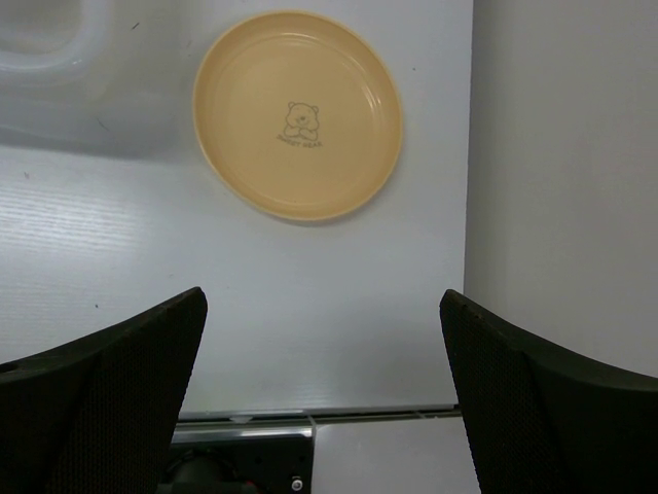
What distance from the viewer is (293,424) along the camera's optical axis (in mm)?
377

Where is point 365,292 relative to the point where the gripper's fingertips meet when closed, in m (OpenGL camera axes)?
(0.033, -0.030, -0.256)

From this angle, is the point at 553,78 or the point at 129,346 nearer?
the point at 129,346

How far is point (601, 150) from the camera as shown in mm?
345

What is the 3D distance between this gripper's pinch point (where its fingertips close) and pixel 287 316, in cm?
24.2

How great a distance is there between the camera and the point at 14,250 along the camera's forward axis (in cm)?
32.0

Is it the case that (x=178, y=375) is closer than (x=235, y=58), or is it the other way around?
(x=178, y=375)

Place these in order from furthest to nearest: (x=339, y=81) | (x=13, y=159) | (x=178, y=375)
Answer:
1. (x=339, y=81)
2. (x=13, y=159)
3. (x=178, y=375)

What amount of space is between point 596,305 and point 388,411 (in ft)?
0.719

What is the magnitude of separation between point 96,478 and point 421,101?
425 millimetres

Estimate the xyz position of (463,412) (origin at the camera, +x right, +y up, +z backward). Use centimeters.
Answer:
(3.7, -5.0, -12.0)

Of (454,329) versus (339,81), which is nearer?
(454,329)

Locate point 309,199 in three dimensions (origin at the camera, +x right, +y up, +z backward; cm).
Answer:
(-2.7, 4.3, -39.1)

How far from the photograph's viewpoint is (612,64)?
0.339 metres

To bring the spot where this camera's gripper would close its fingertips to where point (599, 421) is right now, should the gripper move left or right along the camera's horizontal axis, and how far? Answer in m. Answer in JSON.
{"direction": "right", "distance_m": 0.043}

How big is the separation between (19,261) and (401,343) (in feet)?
1.137

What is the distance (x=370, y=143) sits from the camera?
0.412 meters

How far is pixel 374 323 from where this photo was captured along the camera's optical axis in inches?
16.03

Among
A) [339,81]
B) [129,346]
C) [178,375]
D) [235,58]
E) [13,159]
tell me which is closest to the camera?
[129,346]

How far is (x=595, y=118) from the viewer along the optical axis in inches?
13.82

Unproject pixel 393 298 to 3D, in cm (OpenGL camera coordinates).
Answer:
(5.6, -5.6, -41.4)

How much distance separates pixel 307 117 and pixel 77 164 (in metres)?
0.206

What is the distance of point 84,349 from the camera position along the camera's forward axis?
87 millimetres

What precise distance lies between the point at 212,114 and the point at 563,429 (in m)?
0.368

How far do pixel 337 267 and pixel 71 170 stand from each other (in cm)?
24.6

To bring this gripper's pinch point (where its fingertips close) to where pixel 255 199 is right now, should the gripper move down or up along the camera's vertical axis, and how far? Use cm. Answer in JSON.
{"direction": "up", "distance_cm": 6.0}

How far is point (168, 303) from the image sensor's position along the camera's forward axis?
0.407 feet
